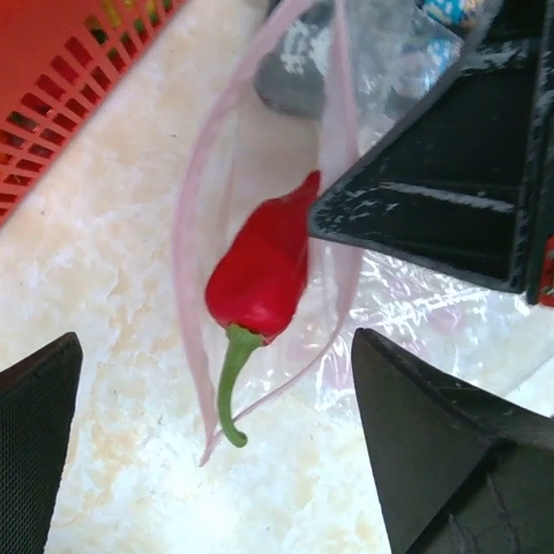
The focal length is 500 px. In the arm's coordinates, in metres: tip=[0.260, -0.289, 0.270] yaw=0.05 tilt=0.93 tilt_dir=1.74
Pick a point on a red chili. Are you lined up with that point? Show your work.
Red chili: pixel (256, 283)
Going straight down, the gripper lands at: (245, 328)
Error right in the picture: about 0.005 m
Error up in the picture: about 0.021 m
Picture right, in the arm's axes = (cos(yaw), sin(yaw)) = (cos(0.05), sin(0.05)) = (0.999, 0.050)
Picture up, in the arm's axes = (-sin(yaw), cos(yaw)) = (-0.050, 0.999)
Move = error right * picture right + error up * picture up = 0.005 * (0.999, 0.050) + 0.021 * (-0.050, 0.999) = (0.004, 0.021) m
New position = tip + move = (0.260, -0.289) + (0.004, 0.021) = (0.264, -0.268) m
Length of the move = sqrt(0.004^2 + 0.021^2) = 0.021 m
Lined up (within 0.02 m)? 0.021 >= 0.02, so no
